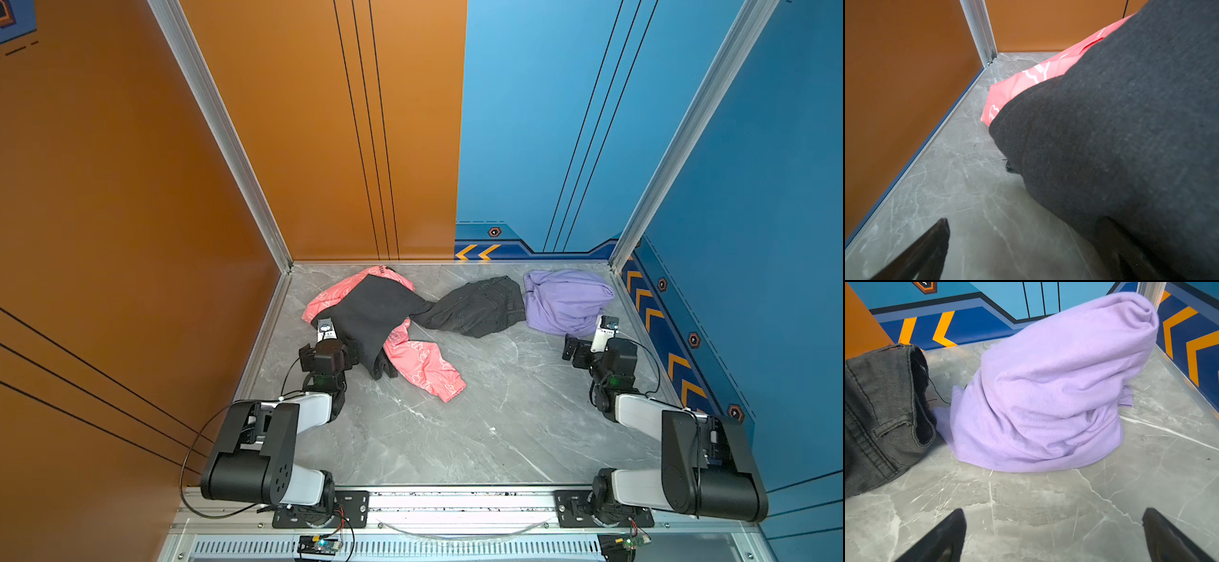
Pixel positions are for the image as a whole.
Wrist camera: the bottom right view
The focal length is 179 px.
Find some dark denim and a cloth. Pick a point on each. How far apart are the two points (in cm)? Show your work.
Dark denim: at (860, 415), depth ≈ 19.1 cm
Cloth: at (1047, 385), depth ≈ 19.0 cm
Gap in the image plane ≈ 20.3 cm
Depth gap = 19.1 − 19.0 = 0.1 cm
Total distance = √(gap in the image plane² + depth gap²) = √(20.3² + 0.1²) = 20.3 cm
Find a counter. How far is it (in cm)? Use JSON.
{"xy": [1054, 495], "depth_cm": 19.1}
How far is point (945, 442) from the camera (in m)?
0.247
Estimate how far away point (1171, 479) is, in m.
0.189
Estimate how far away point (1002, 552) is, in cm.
16.4
